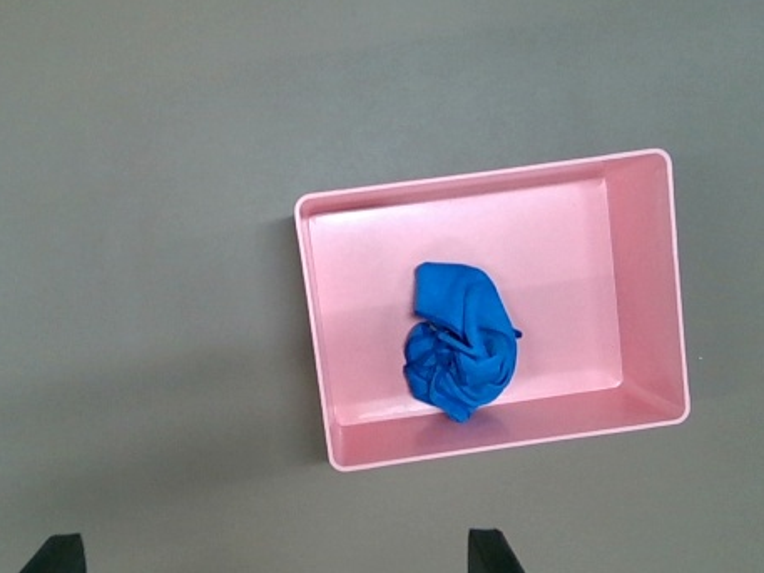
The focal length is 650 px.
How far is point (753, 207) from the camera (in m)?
0.642
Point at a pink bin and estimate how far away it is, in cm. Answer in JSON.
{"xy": [574, 238], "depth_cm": 64.2}
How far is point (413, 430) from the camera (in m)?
0.627
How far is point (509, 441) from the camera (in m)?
0.579
